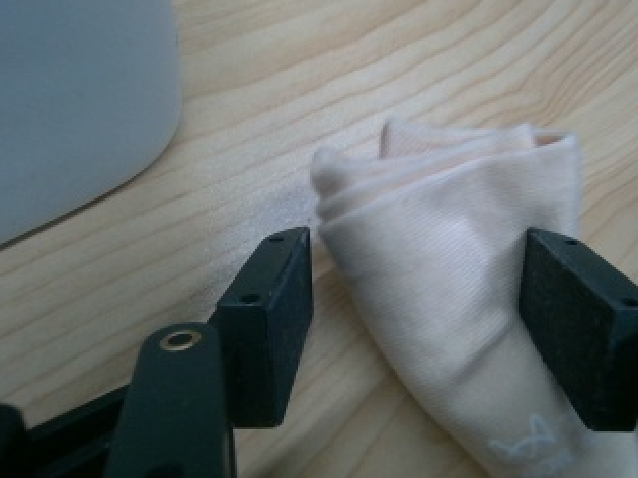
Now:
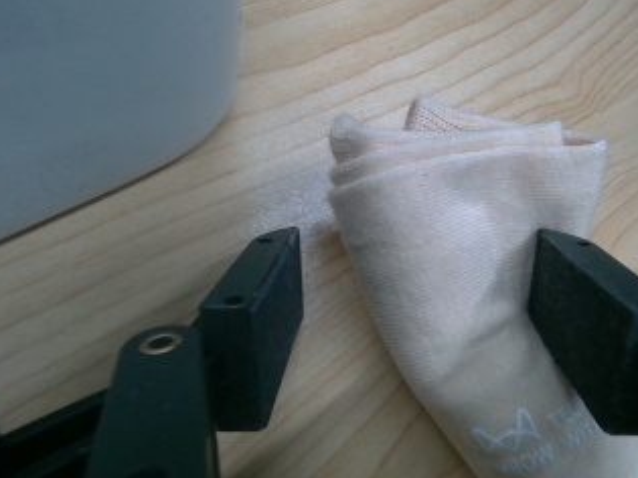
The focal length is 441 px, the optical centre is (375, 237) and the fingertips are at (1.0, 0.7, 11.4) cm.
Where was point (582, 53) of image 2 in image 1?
[545, 57]
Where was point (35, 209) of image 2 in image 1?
out of view
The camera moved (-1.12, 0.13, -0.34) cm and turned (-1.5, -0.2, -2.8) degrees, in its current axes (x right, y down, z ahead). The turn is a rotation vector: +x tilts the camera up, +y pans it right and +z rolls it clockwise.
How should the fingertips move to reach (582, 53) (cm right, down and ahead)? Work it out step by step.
In image 1: (545, 57)
Lens distortion: small
Without the rotation = (545, 57) rotated by (1.5, 0.2, 2.8) degrees = (558, 52)
Parallax in x = 558 - 582 = -24 px
Pixels from centre = 558 - 375 = 183 px
Depth = (focal length * move right - pixels from centre * move ahead) / parallax = (441 * (-1.12) - 183 * (-0.34)) / (-24) = (-493.92 - (-62.22)) / (-24) = -431.7 / (-24) = 18.0 cm
Right of the camera = (x - centre x) * depth / focal length = (582 - 375) * 18.0 / 441 = 8.4 cm
Down from the camera = (y - centre y) * depth / focal length = (53 - 237) * 18.0 / 441 = -7.5 cm
Offset = (right, down, depth) - fingertips = (8.4, -7.5, 18.0) - (1.0, 0.7, 11.4) = (7.4, -8.2, 6.6) cm
Between the fingers? no
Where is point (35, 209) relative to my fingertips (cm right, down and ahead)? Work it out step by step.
In image 1: out of view, so can't triangulate
Estimated depth ~ 9.4 cm
Right of the camera = (x - centre x) * depth / focal length = (35 - 375) * 9.4 / 441 = -7.2 cm
Down from the camera = (y - centre y) * depth / focal length = (209 - 237) * 9.4 / 441 = -0.6 cm
Offset = (right, down, depth) - fingertips = (-7.2, -0.6, 9.4) - (1.0, 0.7, 11.4) = (-8.2, -1.3, -2.0) cm
Between the fingers? no
